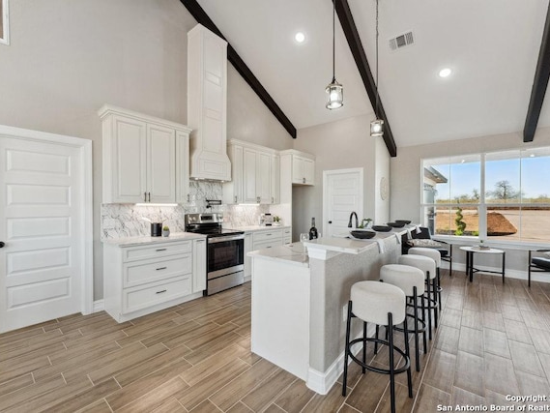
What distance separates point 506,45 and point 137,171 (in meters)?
5.47

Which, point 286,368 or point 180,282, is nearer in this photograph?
point 286,368

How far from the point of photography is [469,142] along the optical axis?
5.59 meters

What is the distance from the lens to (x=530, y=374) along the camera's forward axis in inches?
89.2

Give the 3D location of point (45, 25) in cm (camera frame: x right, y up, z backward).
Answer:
(-263, 207, -293)

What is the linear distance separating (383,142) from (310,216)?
2.27 meters

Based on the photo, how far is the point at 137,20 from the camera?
148 inches

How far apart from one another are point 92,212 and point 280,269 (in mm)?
2642

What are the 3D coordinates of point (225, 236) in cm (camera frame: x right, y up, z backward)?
(-79, -47, -416)

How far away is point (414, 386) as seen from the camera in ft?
6.85

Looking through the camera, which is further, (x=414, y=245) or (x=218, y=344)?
(x=414, y=245)

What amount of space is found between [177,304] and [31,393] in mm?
1777

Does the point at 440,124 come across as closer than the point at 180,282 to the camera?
No

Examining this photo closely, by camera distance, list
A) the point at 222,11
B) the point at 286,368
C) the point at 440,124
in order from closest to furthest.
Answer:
the point at 286,368 < the point at 222,11 < the point at 440,124

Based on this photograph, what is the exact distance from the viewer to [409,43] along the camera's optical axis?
4.18 metres

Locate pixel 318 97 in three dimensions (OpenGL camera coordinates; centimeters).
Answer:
(88, 226, -556)

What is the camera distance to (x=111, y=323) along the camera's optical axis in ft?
9.89

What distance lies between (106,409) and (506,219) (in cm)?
683

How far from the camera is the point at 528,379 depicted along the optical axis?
2.21 m

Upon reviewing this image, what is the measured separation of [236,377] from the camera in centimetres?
212

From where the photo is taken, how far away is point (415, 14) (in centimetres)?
381

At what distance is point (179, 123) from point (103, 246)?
2.13 meters

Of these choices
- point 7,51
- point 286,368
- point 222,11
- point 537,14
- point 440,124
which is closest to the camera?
point 286,368
